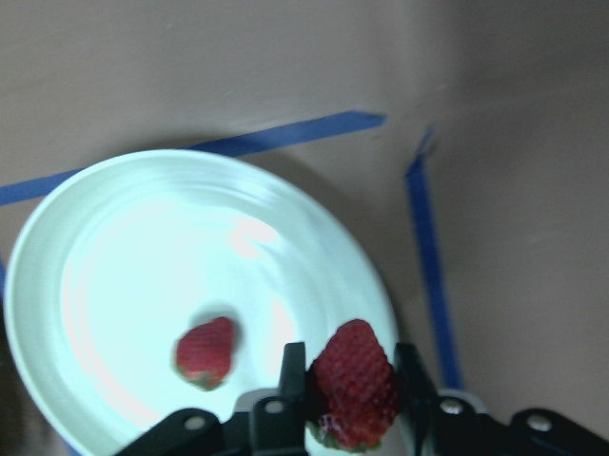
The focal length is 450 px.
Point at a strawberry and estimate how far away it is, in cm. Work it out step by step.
Location: (204, 351)
Opposite edges: (199, 384), (208, 322)
Size in the image = sqrt((208 - 199)**2 + (384 - 322)**2) = 63 px
Physical size ~ 3.1 cm
Distance = focal length * physical size / size in the image = 450 * 3.1 / 63 = 22.1 cm
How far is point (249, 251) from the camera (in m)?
0.228
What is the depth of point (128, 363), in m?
0.253
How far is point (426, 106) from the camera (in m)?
0.205
